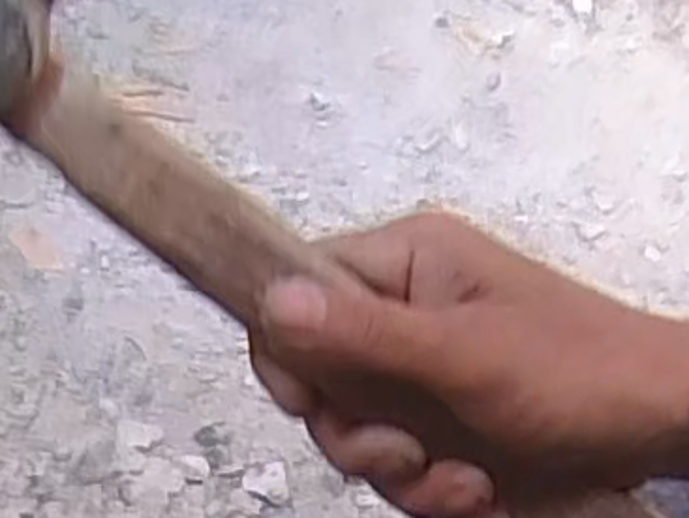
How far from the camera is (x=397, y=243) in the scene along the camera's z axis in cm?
33.0

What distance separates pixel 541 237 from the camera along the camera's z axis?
3.385 ft

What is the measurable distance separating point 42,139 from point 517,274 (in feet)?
0.433

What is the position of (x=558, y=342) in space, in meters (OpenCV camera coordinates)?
(0.057, 0.023, 0.313)

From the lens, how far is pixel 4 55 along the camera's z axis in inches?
11.59

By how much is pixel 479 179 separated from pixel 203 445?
1.271 ft

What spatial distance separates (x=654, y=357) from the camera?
32.1 cm

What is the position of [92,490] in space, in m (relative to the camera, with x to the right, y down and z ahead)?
(-0.154, 0.141, 0.689)

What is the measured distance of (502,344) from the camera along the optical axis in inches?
12.10

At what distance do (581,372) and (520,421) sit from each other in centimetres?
2.1

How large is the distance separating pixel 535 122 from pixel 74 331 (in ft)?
1.615

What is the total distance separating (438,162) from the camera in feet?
3.546

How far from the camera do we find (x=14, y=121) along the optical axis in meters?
0.304

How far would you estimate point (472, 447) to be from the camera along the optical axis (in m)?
0.324

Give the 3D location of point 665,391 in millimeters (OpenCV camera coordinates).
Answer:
(87, 36, 318)

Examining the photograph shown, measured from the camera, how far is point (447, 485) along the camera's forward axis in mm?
329
